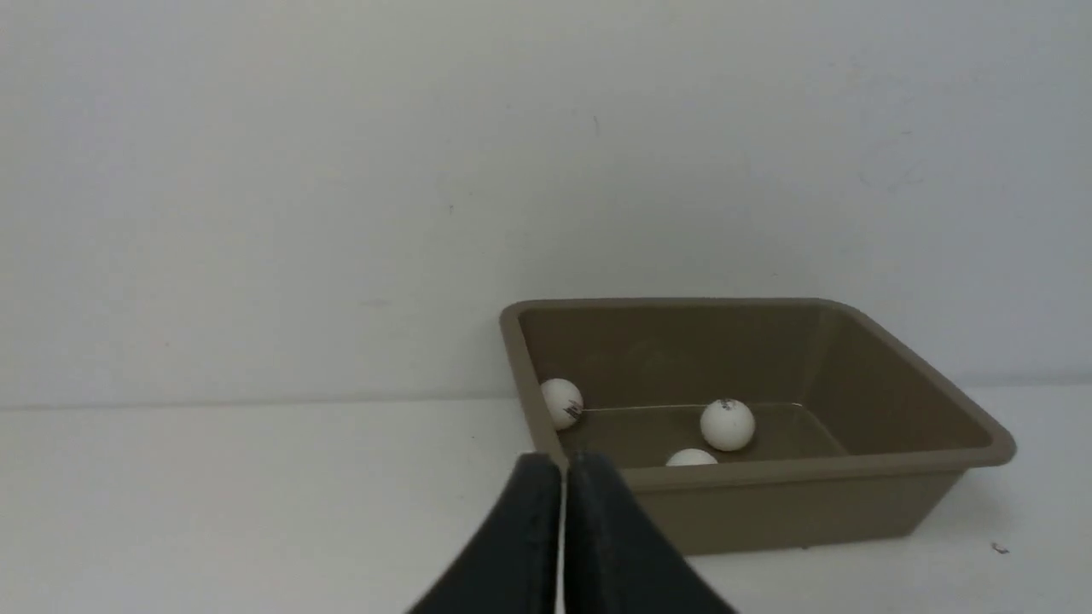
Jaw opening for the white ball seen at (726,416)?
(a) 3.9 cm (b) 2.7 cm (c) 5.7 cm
(a) 3.9 cm
